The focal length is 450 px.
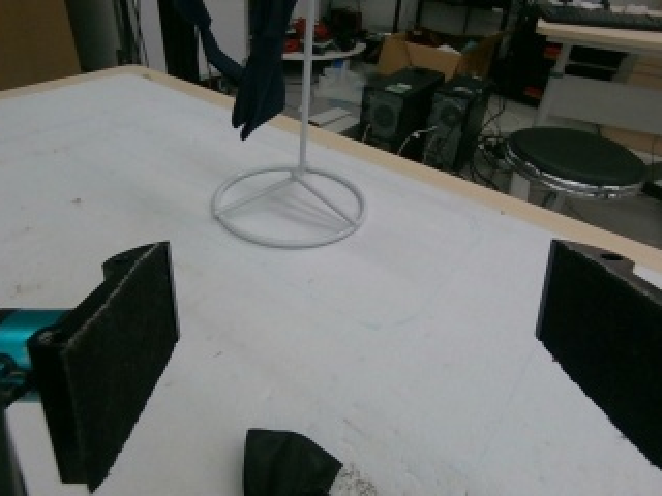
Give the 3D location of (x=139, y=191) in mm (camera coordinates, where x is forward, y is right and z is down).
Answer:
(406, -176, -52)

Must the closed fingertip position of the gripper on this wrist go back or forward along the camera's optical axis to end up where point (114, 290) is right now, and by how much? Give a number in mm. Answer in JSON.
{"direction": "back", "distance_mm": 40}

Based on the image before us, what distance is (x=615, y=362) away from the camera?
0.263 ft

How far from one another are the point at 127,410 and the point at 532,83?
289.5 centimetres

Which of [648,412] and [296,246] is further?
[296,246]

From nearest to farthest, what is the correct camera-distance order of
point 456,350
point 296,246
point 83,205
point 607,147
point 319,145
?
1. point 456,350
2. point 296,246
3. point 83,205
4. point 319,145
5. point 607,147

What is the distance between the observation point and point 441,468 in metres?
0.22

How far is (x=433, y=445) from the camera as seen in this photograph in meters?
0.23

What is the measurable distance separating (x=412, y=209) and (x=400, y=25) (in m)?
3.19

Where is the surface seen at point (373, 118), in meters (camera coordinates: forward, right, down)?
(1.700, 0.157, -0.487)

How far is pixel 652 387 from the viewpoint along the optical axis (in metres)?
0.07

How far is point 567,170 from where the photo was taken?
1032 millimetres

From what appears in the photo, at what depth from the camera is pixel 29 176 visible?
1.359 feet

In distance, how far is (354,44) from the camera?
3.18m

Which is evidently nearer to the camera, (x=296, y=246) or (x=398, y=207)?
(x=296, y=246)

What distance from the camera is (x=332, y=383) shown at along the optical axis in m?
0.26

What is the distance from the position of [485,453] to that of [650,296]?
184 millimetres

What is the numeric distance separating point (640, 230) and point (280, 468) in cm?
189.4

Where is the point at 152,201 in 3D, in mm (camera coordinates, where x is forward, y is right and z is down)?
(394, -160, -42)

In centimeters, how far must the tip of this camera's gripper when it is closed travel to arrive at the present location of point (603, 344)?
5.5

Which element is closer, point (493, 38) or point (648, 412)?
point (648, 412)

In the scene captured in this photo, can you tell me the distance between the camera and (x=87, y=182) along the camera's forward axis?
16.24 inches

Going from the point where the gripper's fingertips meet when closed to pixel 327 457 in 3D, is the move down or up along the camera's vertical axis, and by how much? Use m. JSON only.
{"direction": "down", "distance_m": 0.092}

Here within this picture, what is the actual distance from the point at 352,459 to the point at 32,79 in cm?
218.4

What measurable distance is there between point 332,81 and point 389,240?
2.66 m

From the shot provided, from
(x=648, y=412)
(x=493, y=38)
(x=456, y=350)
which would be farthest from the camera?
(x=493, y=38)

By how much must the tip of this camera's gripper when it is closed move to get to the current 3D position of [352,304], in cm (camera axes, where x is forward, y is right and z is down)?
(19.5, 1.1, 3.2)
